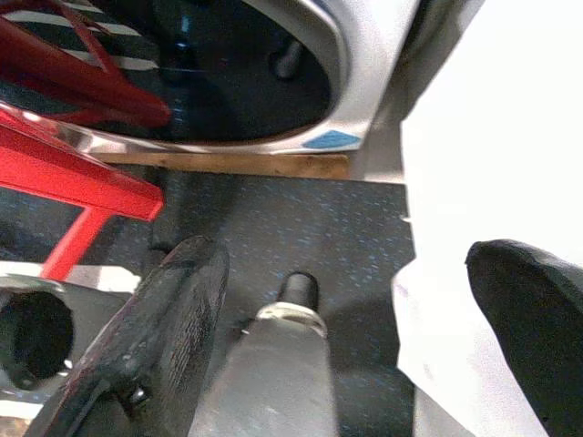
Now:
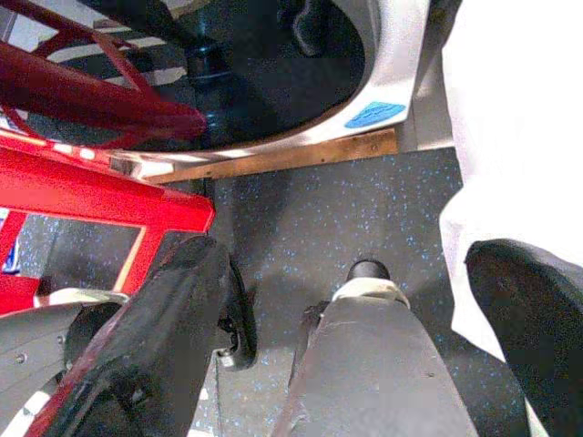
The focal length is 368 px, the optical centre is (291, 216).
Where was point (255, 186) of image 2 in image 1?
[208, 184]
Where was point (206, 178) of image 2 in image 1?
[159, 167]
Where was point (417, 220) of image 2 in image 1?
[352, 244]
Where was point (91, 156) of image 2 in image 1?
[36, 118]
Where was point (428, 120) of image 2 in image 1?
[380, 153]
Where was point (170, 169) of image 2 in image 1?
[122, 150]
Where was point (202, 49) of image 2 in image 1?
[180, 44]
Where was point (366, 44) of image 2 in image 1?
[333, 86]
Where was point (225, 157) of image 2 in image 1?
[182, 150]
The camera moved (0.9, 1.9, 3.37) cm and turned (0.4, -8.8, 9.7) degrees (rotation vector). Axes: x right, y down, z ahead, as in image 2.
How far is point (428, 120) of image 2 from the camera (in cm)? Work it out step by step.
Same point in image 1: (380, 153)
Lens distortion: small
Without the rotation = (380, 153) rotated by (-0.4, 8.8, -9.7) degrees = (430, 133)
Parallax in y = 133 - 120 = 13 px
Pixels from centre = 133 - 216 = -83 px
Depth = (focal length * move down - pixels from centre * move ahead) / parallax = (368 * 1.9 - (-83) * 3.37) / 13 = (699.2 - (-279.71)) / 13 = 978.91 / 13 = 75.3 cm
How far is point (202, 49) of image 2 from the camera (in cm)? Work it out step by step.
Same point in image 1: (180, 44)
Lens distortion: small
Without the rotation = (180, 44) rotated by (-0.4, 8.8, -9.7) degrees = (214, 69)
Parallax in y = 69 - 49 = 20 px
Pixels from centre = 69 - 216 = -147 px
Depth = (focal length * move down - pixels from centre * move ahead) / parallax = (368 * 1.9 - (-147) * 3.37) / 20 = (699.2 - (-495.39)) / 20 = 1194.59 / 20 = 59.7 cm
